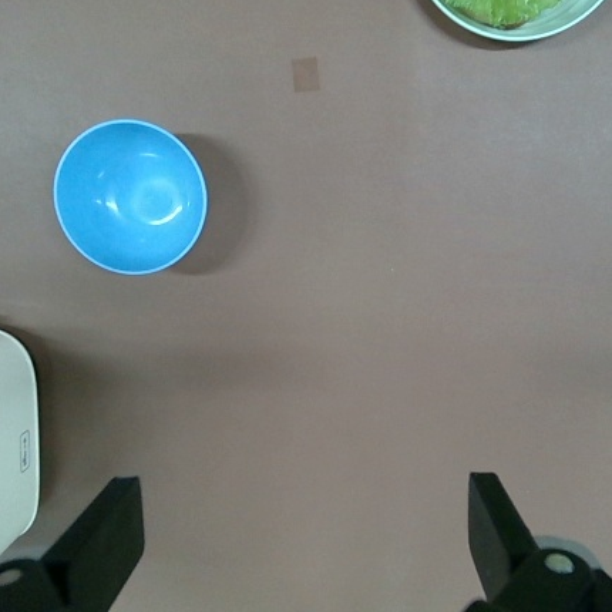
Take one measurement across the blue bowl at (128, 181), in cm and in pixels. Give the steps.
Actual size ≈ 13.4 cm
Opposite edges: (130, 120), (130, 273)
Apparent size = 273 - 120 = 153 px
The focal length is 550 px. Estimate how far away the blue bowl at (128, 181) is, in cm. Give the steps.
Depth = focal length * actual size / apparent size = 550 * 13.4 / 153 = 48.2 cm
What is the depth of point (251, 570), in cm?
60.0
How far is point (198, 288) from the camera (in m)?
0.548
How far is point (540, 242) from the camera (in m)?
0.535
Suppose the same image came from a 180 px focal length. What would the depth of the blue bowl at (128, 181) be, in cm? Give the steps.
Depth = focal length * actual size / apparent size = 180 * 13.4 / 153 = 15.8 cm
